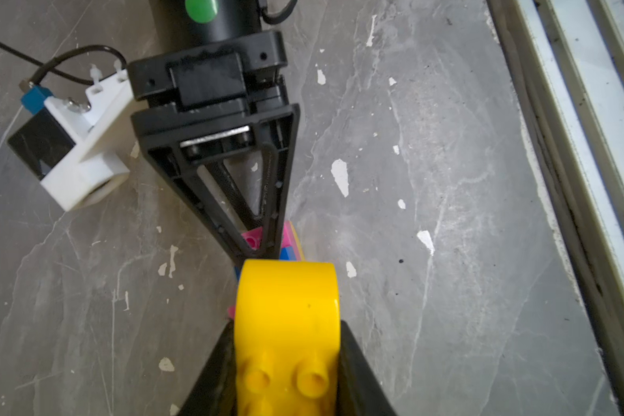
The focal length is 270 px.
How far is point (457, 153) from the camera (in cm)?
18.6
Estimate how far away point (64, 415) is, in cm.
21.3
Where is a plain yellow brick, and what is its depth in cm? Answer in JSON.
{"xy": [286, 298], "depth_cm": 7.6}
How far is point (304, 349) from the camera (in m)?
0.072
